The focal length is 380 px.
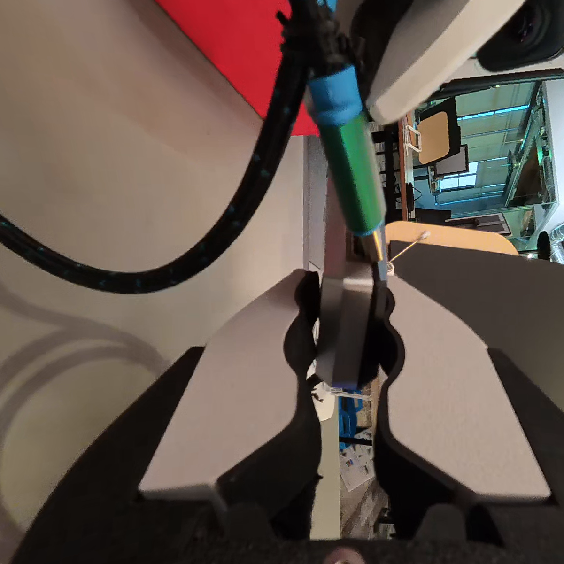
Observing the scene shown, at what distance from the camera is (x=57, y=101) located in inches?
9.66

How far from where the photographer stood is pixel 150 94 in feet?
1.033

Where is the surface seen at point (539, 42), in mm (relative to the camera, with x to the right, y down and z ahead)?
(121, -110, 165)

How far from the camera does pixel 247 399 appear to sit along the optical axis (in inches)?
3.11

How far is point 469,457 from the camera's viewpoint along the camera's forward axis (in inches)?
2.37

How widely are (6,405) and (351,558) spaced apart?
8.08 inches

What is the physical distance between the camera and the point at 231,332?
100 millimetres

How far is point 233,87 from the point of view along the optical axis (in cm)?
42.9

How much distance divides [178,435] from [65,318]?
0.185 meters

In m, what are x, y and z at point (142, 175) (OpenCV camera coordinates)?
(-0.093, -0.072, 0.296)

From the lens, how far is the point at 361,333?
9.7cm

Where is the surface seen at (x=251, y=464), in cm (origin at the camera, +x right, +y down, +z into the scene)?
(-0.5, 3.2, 6.5)

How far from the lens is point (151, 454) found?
0.070m

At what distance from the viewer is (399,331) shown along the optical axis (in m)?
0.094
